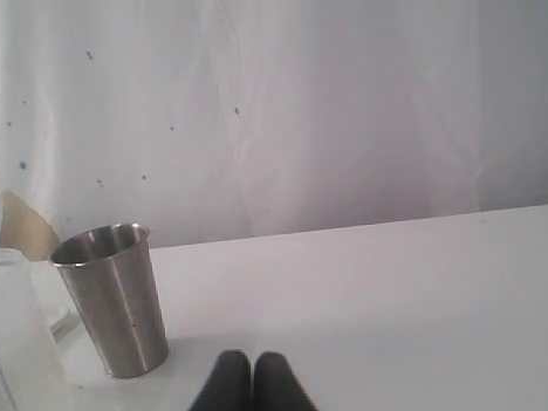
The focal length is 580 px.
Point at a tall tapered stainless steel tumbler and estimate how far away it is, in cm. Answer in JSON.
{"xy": [102, 264], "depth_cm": 46.2}
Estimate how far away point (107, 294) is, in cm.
47.3
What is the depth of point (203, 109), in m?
0.775
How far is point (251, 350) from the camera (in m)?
0.528
